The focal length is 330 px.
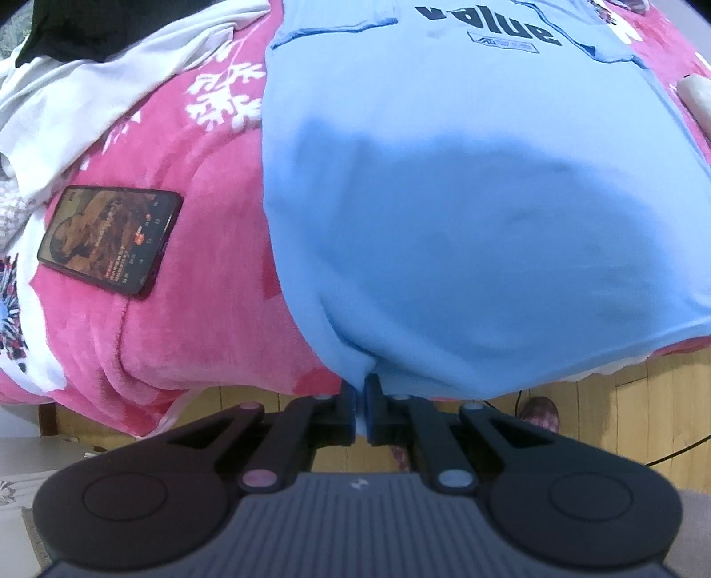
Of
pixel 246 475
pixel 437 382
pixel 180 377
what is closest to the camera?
pixel 246 475

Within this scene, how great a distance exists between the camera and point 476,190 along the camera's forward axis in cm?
18.4

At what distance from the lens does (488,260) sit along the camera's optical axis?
0.575 ft

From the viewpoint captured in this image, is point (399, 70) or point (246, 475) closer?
point (246, 475)

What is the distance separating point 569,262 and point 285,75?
245mm

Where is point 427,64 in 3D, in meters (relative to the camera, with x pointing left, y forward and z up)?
(-0.057, 0.213, 0.194)

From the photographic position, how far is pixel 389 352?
0.526 ft

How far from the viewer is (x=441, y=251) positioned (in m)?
0.177

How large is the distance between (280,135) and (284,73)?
75 mm

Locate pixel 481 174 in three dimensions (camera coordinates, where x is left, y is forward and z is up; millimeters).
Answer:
(-77, 186, 82)

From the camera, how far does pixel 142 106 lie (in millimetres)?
224

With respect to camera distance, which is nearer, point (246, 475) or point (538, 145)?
point (246, 475)

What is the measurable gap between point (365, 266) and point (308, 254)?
31 millimetres

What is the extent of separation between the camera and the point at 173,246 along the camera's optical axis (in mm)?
186

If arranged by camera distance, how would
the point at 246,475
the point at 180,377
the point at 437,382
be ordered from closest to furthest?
the point at 246,475
the point at 437,382
the point at 180,377

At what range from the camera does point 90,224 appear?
0.640 ft

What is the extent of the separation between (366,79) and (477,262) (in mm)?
161

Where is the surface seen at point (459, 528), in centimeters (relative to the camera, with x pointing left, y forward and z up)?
(-1.7, 4.5, -3.8)

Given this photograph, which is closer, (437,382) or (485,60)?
(437,382)

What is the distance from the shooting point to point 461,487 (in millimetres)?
56

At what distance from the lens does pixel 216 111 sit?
0.690ft

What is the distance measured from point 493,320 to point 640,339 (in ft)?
0.375
